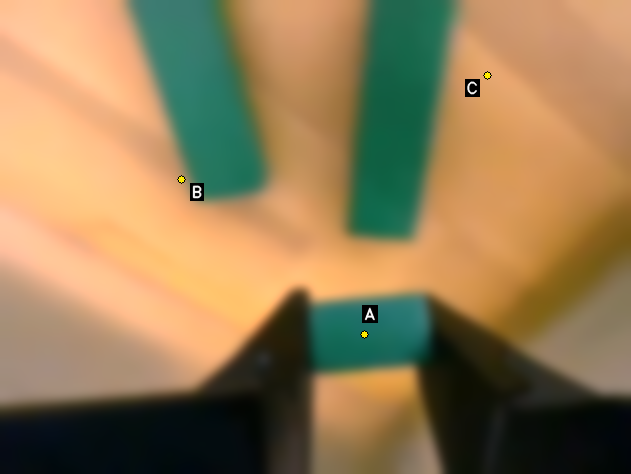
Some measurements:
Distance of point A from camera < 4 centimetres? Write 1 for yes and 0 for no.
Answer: 0
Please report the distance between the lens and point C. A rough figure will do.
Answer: That's 13 centimetres.
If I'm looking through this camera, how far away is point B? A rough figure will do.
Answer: Roughly 17 centimetres.
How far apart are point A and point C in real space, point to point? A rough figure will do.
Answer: ~10 centimetres
